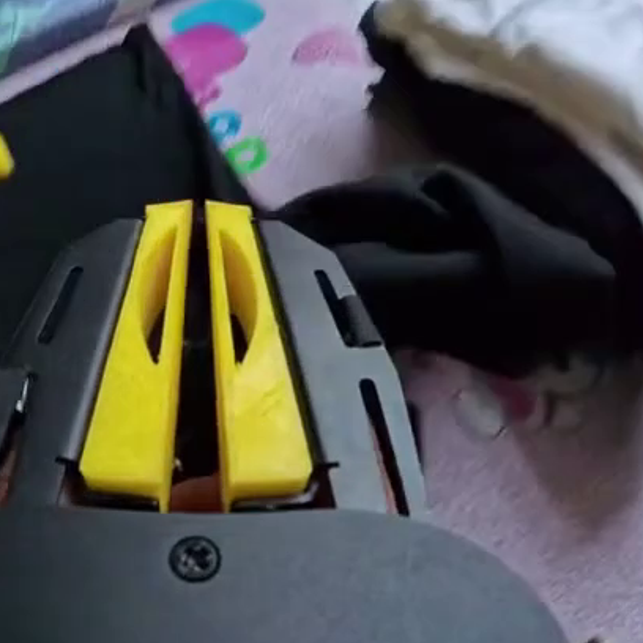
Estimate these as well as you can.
- What is the Euclidean distance between the surface at (96, 26) and the surface at (275, 115), in m? Number only.
= 0.40
- how far away is the surface at (120, 539) from the camera in this shot
(Unit: m) Number only.
= 0.05
- Say the depth of the surface at (24, 257). (Unit: m) Number only.
= 0.37
